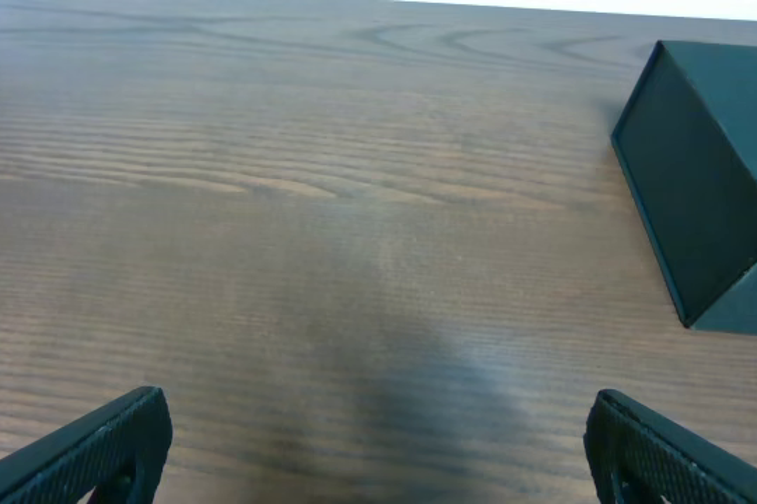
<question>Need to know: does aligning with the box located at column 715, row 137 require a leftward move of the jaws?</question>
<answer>Nope.</answer>
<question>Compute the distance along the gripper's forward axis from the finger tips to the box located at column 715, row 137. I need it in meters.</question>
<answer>0.175 meters.</answer>
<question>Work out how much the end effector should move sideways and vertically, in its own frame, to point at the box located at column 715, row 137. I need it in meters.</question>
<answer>Right: 0.184 meters, then up: 0.021 meters.</answer>
